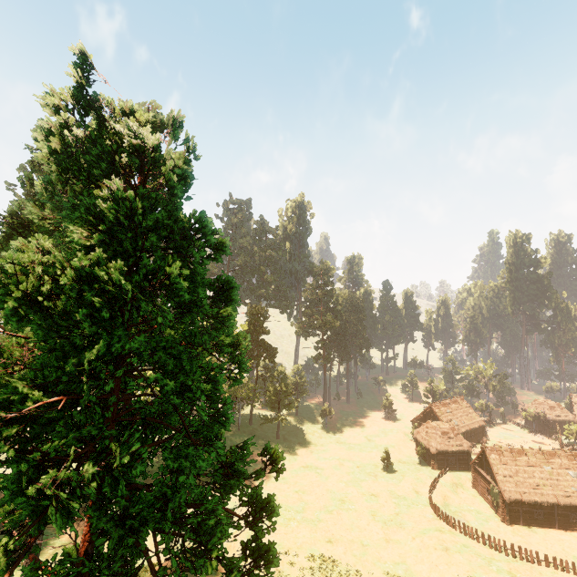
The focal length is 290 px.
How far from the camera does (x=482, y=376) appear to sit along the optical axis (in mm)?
79566

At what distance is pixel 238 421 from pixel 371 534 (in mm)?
29883

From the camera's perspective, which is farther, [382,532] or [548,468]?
[548,468]

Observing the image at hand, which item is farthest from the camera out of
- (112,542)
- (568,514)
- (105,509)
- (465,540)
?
(568,514)

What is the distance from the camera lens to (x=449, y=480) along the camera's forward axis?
44625mm

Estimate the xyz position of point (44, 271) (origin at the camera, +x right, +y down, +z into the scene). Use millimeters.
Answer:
(-6857, -482, 8166)

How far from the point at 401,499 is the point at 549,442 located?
142 feet

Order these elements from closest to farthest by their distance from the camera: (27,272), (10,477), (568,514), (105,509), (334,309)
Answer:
1. (10,477)
2. (27,272)
3. (105,509)
4. (568,514)
5. (334,309)

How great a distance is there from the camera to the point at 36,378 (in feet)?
26.0

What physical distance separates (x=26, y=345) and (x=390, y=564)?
3691cm

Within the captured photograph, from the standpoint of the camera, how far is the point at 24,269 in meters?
6.85

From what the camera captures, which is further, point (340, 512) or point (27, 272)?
point (340, 512)

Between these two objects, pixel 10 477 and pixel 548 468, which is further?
pixel 548 468

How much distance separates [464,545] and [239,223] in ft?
241

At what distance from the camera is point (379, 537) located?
106 feet

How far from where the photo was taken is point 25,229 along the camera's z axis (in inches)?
710

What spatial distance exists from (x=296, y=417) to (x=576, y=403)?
63.8 metres

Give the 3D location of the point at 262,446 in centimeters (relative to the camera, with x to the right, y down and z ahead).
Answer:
(-469, 2875, 5297)

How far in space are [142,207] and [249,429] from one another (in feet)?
187

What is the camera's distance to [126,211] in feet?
25.4

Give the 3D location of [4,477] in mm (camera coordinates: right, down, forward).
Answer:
(-5279, 3502, 5380)

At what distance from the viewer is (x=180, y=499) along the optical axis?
7.50 meters

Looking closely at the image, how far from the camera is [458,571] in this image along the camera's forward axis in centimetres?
2653
